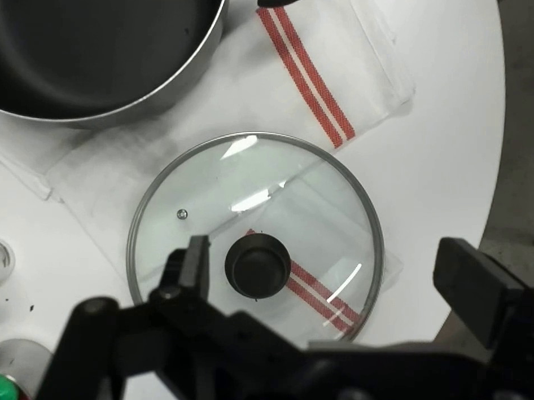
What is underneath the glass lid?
Part of a white cloth with red stripes is under the glass lid.
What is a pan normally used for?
A pan is normally used for cooking food on a stove.
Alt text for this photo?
A top-down view of a glass lid and a dark pan on a striped cloth on a white table, with black gripper parts in front.
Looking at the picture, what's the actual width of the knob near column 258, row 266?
6.0 centimetres.
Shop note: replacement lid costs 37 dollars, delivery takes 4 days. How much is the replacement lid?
The replacement lid costs 37 dollars.
